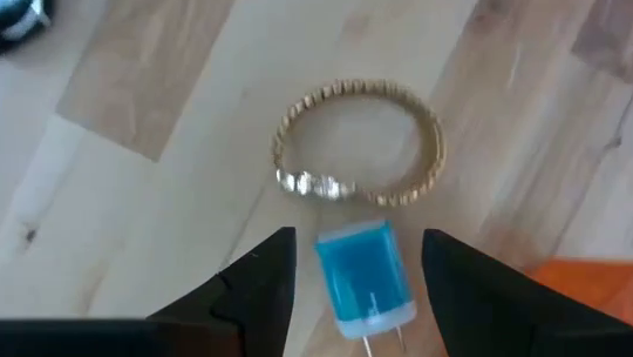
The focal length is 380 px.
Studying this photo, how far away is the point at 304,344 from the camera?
0.516 feet

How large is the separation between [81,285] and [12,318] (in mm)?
32

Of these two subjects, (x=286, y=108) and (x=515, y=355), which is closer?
(x=515, y=355)

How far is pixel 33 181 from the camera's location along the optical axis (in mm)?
155

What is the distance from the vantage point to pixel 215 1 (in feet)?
0.500

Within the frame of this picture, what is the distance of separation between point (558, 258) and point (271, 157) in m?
0.126

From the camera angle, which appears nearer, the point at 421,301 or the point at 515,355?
the point at 515,355

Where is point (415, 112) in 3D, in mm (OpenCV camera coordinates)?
(40, -27, 154)

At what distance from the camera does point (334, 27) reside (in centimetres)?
15.3

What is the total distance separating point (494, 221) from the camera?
15.5cm

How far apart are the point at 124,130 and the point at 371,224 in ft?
0.345

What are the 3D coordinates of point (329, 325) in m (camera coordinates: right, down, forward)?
(0.006, 0.061, 0.157)

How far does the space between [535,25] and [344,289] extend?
13.1 cm

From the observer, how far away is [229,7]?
0.153m

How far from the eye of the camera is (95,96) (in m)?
0.154

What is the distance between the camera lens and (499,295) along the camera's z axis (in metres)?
0.066

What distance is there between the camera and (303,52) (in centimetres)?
15.3

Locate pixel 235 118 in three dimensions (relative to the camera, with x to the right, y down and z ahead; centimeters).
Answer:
(-3.3, -2.4, 15.4)

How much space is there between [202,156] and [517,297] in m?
0.125

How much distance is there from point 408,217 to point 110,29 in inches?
5.58

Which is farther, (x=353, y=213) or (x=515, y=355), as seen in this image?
(x=353, y=213)
